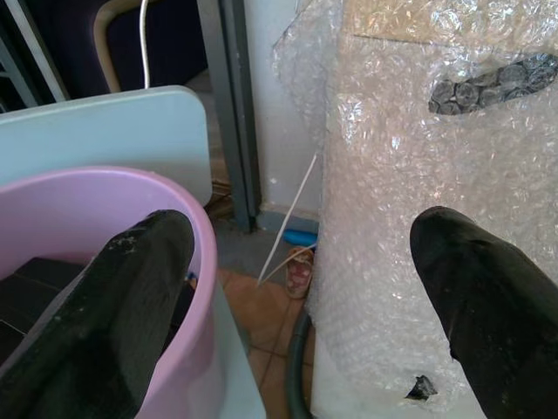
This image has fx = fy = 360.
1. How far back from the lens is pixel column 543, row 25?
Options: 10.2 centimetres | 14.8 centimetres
14.8 centimetres
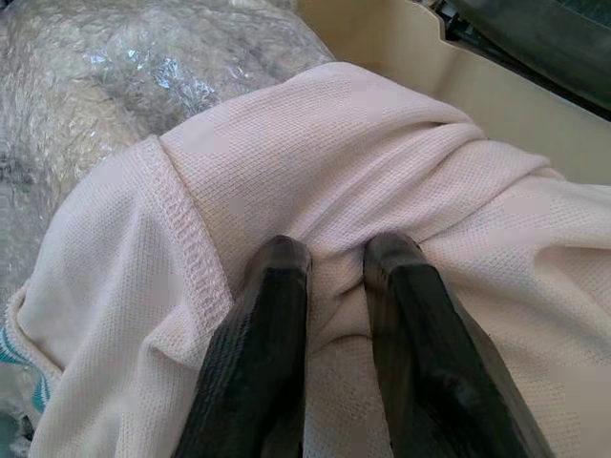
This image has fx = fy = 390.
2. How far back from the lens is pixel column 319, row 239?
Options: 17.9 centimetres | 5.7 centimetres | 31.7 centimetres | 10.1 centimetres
10.1 centimetres
